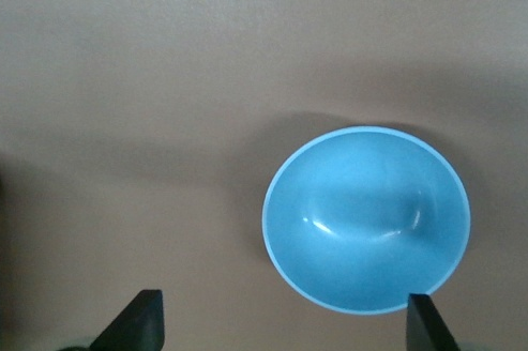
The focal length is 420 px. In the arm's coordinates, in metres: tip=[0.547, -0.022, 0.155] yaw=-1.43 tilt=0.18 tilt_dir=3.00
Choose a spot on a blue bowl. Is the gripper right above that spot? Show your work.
Blue bowl: at (364, 218)
Where the gripper would land: (307, 191)
Gap right in the image ≈ 0.043 m
Gap up in the image ≈ -0.026 m
Image right, in the arm's axes = (cos(yaw), sin(yaw)) = (cos(-1.43), sin(-1.43)) = (0.140, -0.990)
Image up, in the arm's axes = (-sin(yaw), cos(yaw)) = (0.990, 0.140)
Move = gap right × image right + gap up × image up = 0.043 × (0.140, -0.990) + (-0.026) × (0.990, 0.140) = (-0.020, -0.046) m
Target = tip + move = (0.547, -0.022) + (-0.020, -0.046) = (0.527, -0.068) m
Length of the move = √((-0.020)² + (-0.046)²) = 0.050 m
Lined up (within 0.02 m)? 0.050 ≥ 0.02, so no
